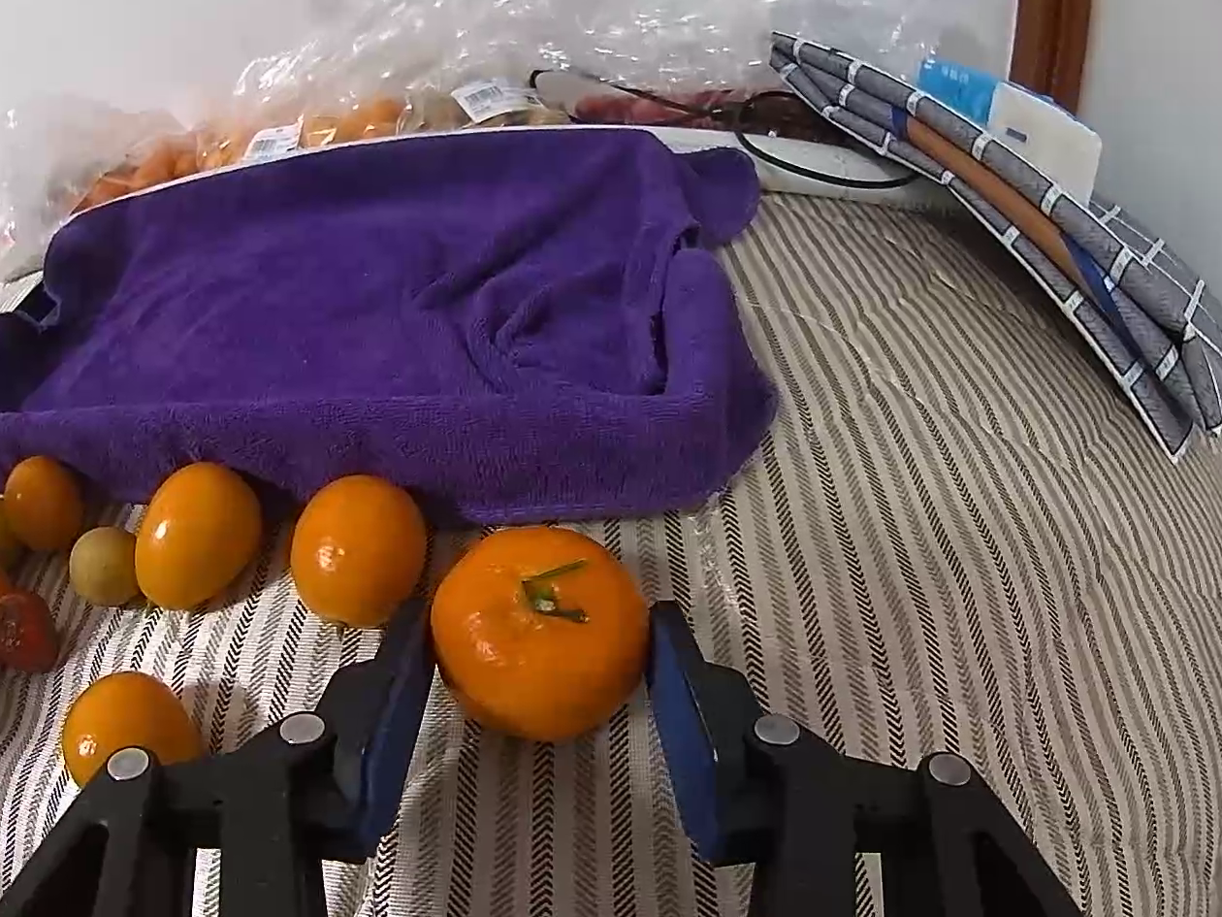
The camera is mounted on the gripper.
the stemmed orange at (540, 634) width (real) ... 4.0 centimeters
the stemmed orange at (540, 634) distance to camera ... 10.2 centimeters
